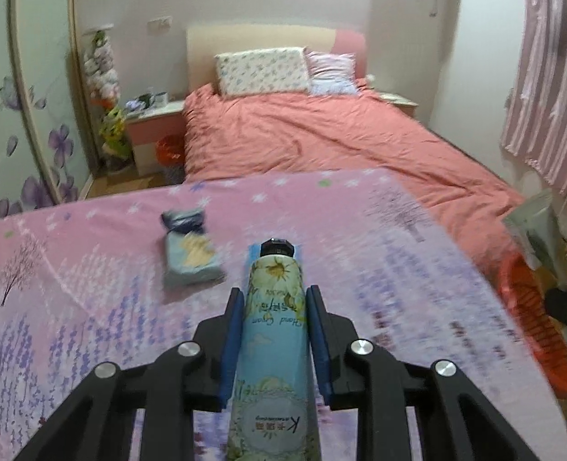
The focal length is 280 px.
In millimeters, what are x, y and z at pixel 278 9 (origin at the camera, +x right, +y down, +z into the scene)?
(-25, -1674, 1633)

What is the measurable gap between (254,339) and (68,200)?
1.865m

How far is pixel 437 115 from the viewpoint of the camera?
2.592m

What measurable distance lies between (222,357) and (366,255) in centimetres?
26.5

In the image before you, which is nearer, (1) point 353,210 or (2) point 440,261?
(2) point 440,261

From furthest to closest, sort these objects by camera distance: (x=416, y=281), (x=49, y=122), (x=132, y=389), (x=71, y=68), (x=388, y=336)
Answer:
(x=71, y=68) → (x=49, y=122) → (x=416, y=281) → (x=388, y=336) → (x=132, y=389)

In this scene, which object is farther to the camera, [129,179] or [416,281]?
[129,179]

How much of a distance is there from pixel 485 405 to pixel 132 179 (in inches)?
84.52

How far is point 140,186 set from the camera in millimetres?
1728

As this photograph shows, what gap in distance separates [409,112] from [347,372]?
2.596 metres

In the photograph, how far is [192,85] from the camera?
1.745 metres

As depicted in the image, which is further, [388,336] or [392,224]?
[392,224]

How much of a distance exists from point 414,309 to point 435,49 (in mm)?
3094

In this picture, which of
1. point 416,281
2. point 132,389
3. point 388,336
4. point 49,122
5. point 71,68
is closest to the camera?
point 132,389

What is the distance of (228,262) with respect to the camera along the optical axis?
29.7 cm

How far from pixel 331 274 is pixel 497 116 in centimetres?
275.5

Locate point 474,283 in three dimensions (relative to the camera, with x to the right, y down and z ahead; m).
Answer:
(0.235, 0.065, 0.280)

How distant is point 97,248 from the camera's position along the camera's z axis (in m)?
0.298

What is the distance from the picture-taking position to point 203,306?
25.1 centimetres

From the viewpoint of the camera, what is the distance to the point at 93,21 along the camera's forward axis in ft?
3.967

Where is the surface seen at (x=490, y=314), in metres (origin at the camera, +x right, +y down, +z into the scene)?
(0.237, 0.096, 0.244)

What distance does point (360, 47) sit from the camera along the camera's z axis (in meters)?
1.917

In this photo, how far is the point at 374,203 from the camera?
15.62 inches
